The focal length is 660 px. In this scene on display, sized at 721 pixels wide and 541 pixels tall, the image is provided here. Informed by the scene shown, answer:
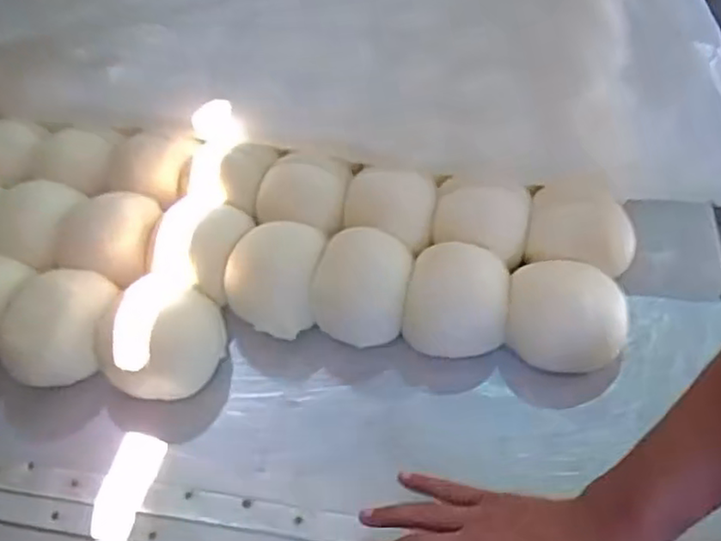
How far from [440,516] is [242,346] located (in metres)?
0.242

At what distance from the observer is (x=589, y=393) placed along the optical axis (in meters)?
0.560

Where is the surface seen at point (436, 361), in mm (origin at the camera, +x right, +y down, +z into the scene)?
(68, 80, 587)

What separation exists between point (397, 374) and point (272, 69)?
383 mm

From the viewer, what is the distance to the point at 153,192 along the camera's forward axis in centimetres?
69.9

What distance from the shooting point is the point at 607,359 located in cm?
57.5

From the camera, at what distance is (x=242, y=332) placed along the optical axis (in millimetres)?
609

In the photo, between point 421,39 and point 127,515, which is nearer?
point 127,515

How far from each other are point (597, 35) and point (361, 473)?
60.3 cm

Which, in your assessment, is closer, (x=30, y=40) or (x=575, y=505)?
(x=575, y=505)

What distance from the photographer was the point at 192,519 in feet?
1.674

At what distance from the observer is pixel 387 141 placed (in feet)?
2.274

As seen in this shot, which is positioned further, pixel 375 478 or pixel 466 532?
pixel 375 478

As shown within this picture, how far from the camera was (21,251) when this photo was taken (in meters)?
0.644

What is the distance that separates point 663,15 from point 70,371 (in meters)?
0.818

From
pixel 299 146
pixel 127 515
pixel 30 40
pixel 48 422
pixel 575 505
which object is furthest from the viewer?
pixel 30 40

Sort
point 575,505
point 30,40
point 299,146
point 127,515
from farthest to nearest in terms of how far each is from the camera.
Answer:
1. point 30,40
2. point 299,146
3. point 127,515
4. point 575,505

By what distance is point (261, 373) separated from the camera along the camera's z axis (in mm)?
593

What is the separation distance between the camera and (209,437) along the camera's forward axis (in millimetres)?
557

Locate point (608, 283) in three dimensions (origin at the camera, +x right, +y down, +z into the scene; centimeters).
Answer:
(22.8, 1.2, 60.8)

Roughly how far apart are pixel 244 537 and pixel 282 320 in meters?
0.187

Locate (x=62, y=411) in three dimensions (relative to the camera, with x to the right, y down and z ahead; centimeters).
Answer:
(-26.0, 12.3, 57.6)

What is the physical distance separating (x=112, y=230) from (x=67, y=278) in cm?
7.2
